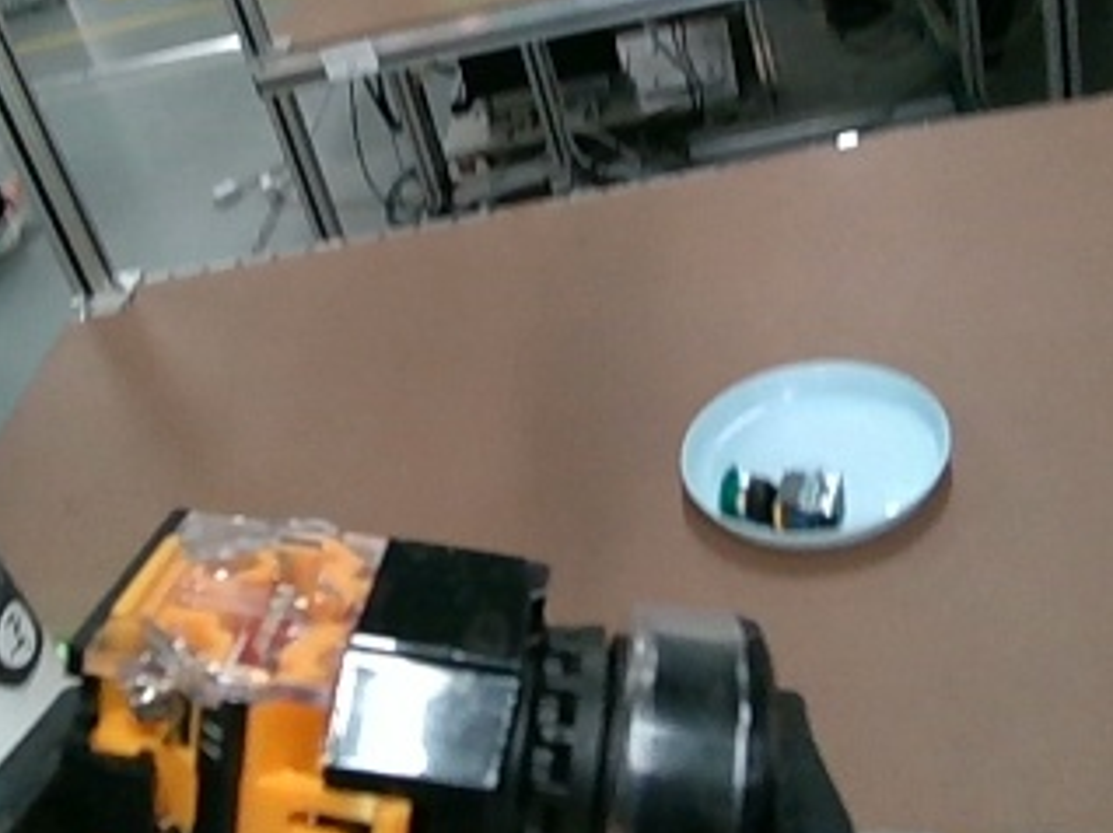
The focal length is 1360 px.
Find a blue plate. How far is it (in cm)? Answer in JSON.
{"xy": [862, 425], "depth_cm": 96.1}
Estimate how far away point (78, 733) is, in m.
0.134
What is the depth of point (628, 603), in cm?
87.7
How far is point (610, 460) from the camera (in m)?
1.011
